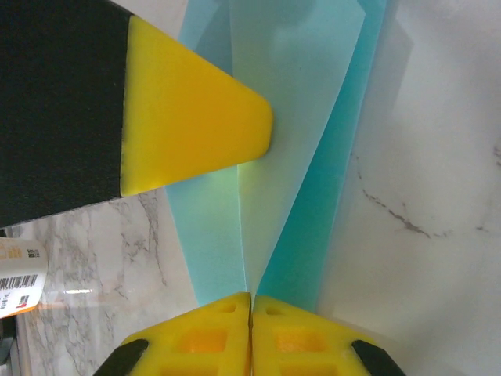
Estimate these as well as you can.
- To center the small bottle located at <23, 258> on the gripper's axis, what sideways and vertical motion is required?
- Left 187 millimeters; down 82 millimeters
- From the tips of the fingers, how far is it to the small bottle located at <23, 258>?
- 244 millimeters
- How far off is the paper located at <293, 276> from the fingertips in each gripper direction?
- Right 12 millimeters; up 11 millimeters; forward 2 millimeters
